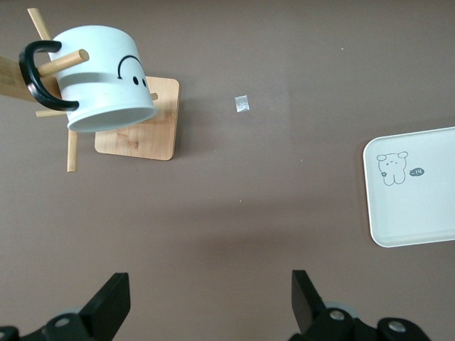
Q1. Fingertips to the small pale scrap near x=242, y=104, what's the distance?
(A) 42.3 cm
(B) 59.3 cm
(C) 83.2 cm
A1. (A) 42.3 cm

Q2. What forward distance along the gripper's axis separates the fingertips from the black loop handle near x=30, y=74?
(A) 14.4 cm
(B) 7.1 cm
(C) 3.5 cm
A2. (B) 7.1 cm

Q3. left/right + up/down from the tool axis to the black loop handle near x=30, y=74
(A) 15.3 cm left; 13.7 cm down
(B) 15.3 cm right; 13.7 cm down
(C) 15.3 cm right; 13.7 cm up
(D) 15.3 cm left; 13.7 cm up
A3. (D) 15.3 cm left; 13.7 cm up

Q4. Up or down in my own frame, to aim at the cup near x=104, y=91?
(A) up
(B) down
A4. (A) up

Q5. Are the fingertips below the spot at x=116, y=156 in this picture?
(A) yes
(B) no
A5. (A) yes

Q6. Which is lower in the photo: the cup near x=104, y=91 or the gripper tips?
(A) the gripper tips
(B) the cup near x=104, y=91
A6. (A) the gripper tips

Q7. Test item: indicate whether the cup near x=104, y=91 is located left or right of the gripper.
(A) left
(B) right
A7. (A) left

